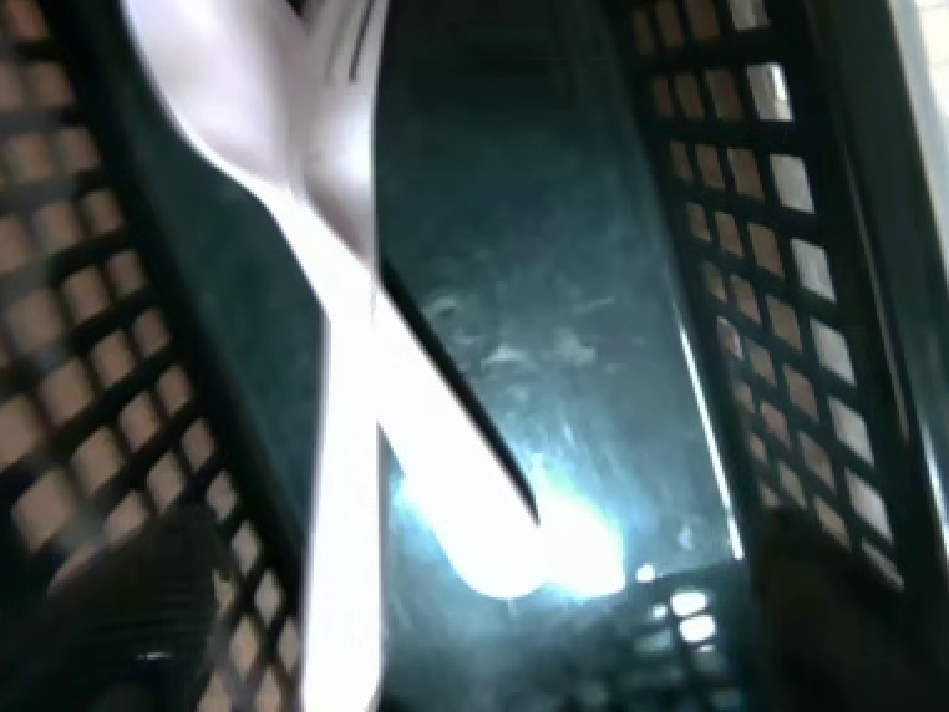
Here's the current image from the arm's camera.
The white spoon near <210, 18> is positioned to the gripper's left.
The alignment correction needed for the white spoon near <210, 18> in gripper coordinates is 5 cm left and 5 cm up.
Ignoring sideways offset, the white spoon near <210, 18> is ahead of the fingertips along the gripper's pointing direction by 9 cm.
